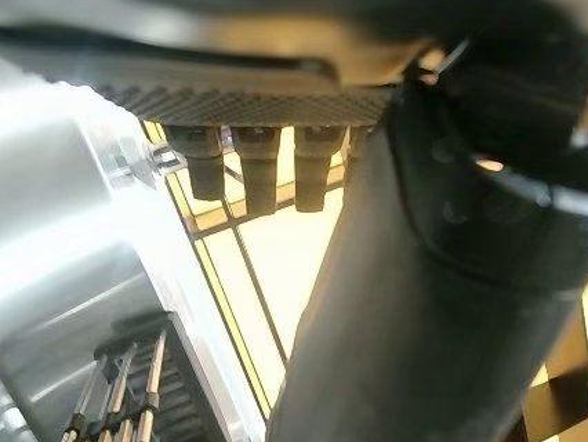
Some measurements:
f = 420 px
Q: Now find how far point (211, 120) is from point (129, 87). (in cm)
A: 1.9
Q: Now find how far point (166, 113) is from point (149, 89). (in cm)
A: 1.1
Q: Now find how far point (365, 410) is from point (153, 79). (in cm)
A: 5.8
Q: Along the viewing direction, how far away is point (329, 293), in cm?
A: 6.2
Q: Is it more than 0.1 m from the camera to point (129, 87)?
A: no
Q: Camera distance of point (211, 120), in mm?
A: 85
